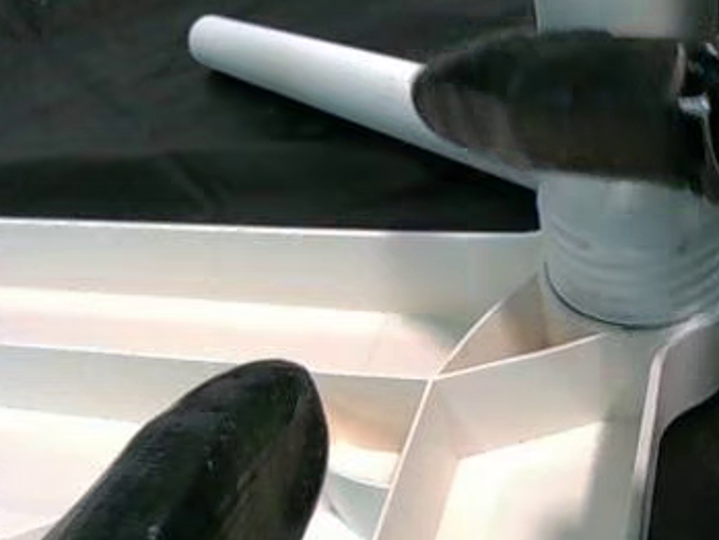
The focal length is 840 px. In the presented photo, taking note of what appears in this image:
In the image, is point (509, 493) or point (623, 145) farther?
point (509, 493)

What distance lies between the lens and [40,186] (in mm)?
355

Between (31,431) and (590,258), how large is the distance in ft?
0.528

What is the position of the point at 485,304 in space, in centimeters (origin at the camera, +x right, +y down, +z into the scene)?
(3.4, 0.9, 22.5)

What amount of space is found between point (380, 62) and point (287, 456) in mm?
250

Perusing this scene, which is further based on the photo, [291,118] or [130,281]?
[291,118]

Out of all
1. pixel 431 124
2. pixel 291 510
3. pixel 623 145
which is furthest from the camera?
pixel 431 124

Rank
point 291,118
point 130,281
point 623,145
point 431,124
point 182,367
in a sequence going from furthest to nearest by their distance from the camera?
point 291,118, point 130,281, point 182,367, point 431,124, point 623,145

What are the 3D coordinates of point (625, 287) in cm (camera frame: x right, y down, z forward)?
(5.9, 0.4, 18.1)

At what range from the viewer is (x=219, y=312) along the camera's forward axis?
0.858 ft

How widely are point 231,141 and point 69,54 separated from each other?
5.45 inches

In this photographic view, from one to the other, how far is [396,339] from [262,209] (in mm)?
102

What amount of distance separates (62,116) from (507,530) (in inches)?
11.77

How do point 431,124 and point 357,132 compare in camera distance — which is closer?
point 431,124

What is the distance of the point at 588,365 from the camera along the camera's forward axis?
0.614 feet

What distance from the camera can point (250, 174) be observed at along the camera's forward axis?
0.332 m

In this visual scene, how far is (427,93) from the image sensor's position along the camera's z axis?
16.3 cm

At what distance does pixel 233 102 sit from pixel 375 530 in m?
0.247

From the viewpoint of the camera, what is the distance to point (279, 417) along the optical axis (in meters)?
0.088

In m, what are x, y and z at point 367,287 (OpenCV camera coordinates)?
(0.003, 0.005, 0.239)

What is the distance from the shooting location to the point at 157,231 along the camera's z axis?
0.254 metres

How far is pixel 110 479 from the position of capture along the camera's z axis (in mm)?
74

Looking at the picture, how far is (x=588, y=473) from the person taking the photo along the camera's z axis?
184 mm
